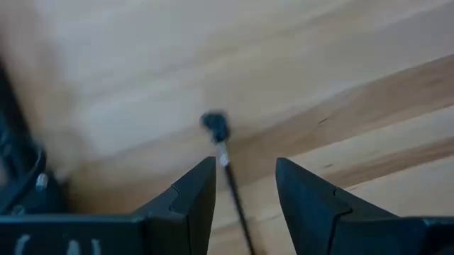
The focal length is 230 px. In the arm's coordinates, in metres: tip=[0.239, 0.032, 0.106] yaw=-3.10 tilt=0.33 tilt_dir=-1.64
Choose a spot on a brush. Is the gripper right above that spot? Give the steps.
Brush: at (226, 162)
Spot straight below the gripper: (235, 147)
Offset right in the image ~ -0.008 m
Offset up in the image ~ -0.015 m
Image right, in the arm's axes = (cos(yaw), sin(yaw)) = (cos(-3.10), sin(-3.10)) = (-0.999, -0.042)
Image up, in the arm's axes = (-sin(yaw), cos(yaw)) = (0.042, -0.999)
Move = offset right * image right + offset up * image up = -0.008 * (-0.999, -0.042) + (-0.015) * (0.042, -0.999) = (0.007, 0.015) m
New position = tip + move = (0.239, 0.032) + (0.007, 0.015) = (0.246, 0.047) m
Length of the move = sqrt(0.007**2 + 0.015**2) = 0.017 m
Lined up (within 0.02 m)? 0.017 < 0.02, so yes
